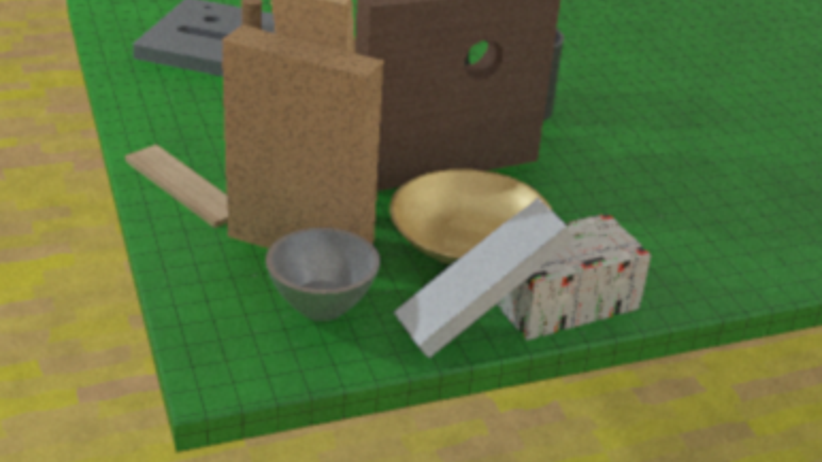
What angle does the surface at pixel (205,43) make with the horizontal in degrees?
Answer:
About 5°
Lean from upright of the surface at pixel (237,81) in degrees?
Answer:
About 0°
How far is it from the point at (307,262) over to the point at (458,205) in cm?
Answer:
About 17.3cm
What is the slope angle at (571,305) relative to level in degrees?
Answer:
About 90°
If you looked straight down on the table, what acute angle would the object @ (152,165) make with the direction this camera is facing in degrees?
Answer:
About 46°
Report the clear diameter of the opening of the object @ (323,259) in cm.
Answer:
About 7.7cm
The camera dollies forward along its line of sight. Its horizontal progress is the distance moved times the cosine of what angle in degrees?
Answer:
About 34°
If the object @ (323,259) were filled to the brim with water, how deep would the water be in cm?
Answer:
About 3.7cm
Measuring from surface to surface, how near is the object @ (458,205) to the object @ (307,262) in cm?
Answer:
About 4.7cm
